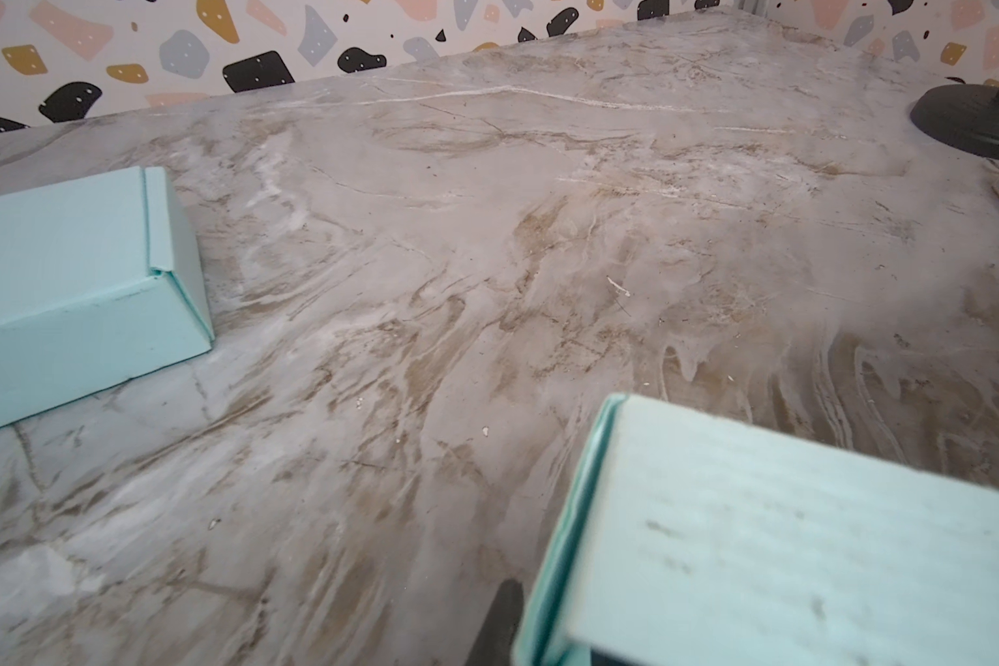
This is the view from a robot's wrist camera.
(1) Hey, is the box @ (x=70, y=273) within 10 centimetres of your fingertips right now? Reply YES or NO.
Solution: NO
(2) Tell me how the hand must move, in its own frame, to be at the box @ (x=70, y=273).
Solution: 20.1 centimetres to the left, 3.5 centimetres up, 12.1 centimetres forward
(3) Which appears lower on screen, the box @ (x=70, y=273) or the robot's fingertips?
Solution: the robot's fingertips
